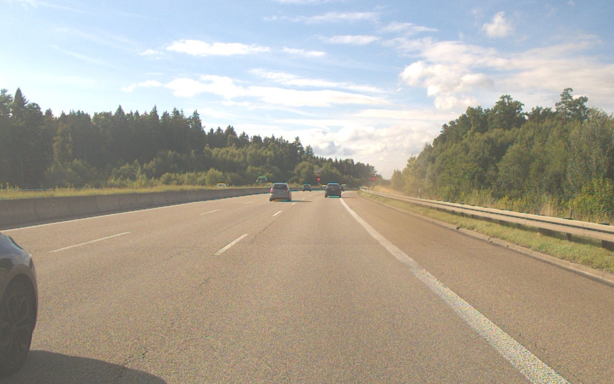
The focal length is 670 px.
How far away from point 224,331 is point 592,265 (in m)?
8.70

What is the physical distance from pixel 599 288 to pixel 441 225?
1513cm

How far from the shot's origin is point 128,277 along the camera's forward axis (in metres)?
10.7

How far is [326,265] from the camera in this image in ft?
41.2

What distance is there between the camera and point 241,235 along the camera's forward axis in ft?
65.4

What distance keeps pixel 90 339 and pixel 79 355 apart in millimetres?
680

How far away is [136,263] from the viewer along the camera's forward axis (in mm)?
12877

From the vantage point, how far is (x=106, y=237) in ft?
60.8

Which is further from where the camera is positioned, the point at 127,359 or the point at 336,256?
the point at 336,256

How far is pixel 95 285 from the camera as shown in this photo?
394 inches

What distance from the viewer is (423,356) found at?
6040 mm

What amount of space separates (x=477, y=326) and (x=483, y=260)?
262 inches

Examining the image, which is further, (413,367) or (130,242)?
(130,242)

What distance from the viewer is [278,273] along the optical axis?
11450 millimetres

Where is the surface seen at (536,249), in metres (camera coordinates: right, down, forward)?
(5.47, 1.30, 15.87)

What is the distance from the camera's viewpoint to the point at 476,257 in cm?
1426

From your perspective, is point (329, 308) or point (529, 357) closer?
point (529, 357)

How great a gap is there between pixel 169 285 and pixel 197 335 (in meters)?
3.36

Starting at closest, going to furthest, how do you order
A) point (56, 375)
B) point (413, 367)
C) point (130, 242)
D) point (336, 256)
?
point (56, 375) → point (413, 367) → point (336, 256) → point (130, 242)

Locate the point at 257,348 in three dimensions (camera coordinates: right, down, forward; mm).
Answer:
(-463, 1408, 6392)

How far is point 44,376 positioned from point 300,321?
2950 mm

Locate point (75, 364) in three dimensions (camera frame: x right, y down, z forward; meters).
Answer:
(-1.94, 1.37, 5.69)

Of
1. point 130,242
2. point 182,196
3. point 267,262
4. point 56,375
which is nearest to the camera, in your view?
point 56,375
